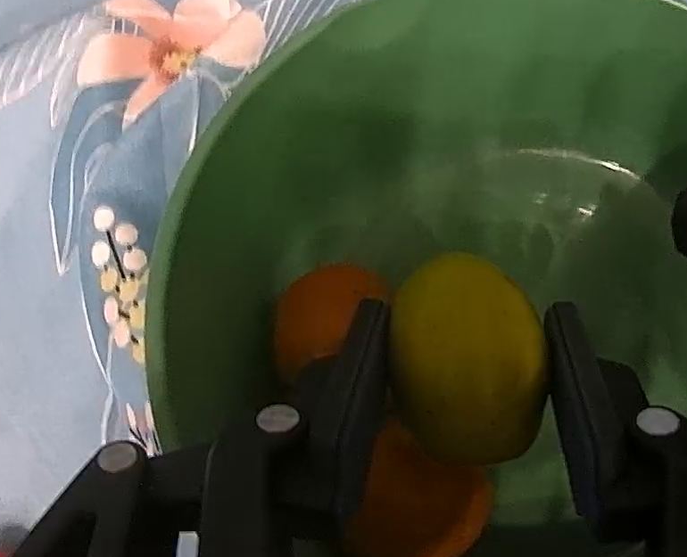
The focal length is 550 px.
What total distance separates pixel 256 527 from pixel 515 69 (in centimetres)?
16.0

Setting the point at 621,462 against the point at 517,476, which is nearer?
the point at 621,462

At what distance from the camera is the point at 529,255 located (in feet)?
0.605

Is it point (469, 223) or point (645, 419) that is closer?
point (645, 419)

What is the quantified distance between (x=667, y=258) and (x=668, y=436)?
135 mm

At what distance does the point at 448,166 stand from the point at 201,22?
132 millimetres

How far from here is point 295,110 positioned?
142 mm

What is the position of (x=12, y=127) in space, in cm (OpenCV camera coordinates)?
(-14.7, -5.5, 19.9)

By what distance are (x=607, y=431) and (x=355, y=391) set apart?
4.1cm

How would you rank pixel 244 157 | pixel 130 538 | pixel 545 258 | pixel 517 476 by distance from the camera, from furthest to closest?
pixel 545 258 > pixel 517 476 > pixel 244 157 > pixel 130 538

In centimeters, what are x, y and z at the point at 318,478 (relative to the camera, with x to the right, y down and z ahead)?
(-0.5, 2.9, 7.6)

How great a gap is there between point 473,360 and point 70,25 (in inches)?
8.41

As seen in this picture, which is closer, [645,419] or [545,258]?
[645,419]

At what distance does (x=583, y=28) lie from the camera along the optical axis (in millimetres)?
151

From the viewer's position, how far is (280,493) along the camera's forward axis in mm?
74

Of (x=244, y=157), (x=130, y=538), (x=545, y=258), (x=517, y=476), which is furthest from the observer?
(x=545, y=258)

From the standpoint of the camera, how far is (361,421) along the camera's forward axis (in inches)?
3.50

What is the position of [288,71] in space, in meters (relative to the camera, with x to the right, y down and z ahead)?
(-0.016, -0.052, 0.133)

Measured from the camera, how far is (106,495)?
7.1cm

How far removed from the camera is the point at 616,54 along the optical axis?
15.6 cm

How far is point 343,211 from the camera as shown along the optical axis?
0.177 meters

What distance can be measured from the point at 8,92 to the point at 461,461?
0.733 ft

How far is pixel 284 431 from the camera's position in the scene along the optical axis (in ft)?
0.264
